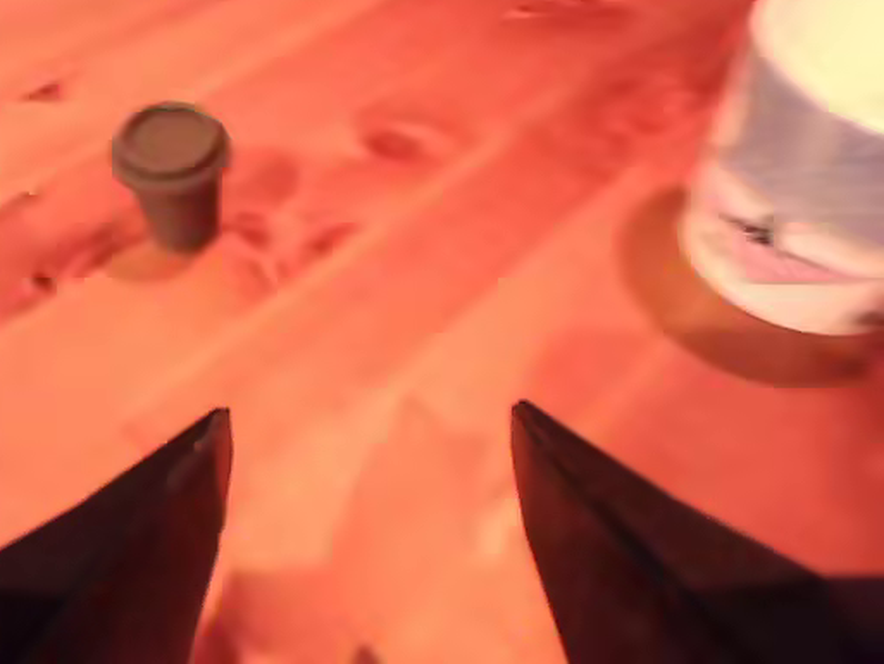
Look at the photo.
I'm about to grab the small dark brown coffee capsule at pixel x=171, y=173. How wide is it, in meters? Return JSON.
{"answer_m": 0.03}
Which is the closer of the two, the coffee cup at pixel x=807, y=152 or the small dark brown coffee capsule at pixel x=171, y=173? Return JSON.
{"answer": "coffee cup"}
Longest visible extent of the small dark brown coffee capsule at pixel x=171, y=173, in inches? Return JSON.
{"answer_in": 2}
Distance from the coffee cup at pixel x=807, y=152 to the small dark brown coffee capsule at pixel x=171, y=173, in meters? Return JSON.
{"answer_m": 0.17}
